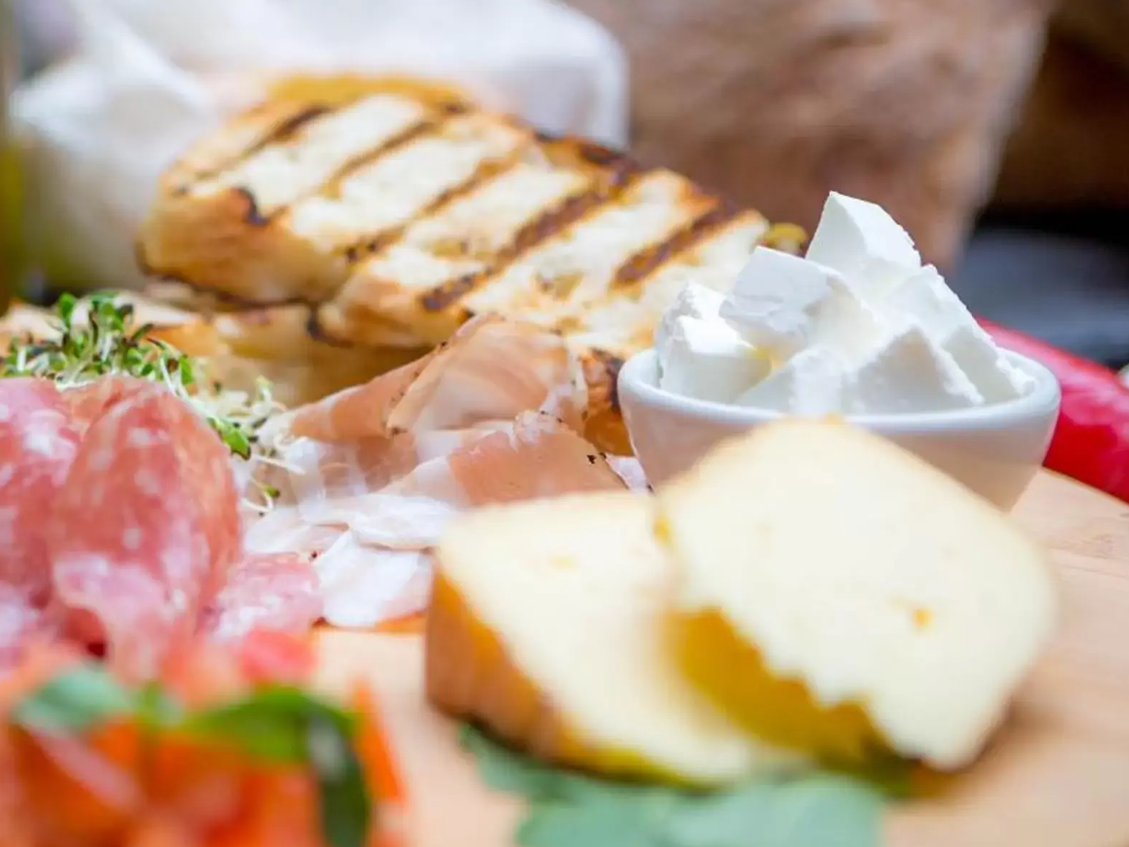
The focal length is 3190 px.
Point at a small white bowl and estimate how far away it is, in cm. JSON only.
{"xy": [930, 435], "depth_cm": 53.9}
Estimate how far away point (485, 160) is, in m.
0.73
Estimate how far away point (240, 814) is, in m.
0.44
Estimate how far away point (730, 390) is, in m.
0.56
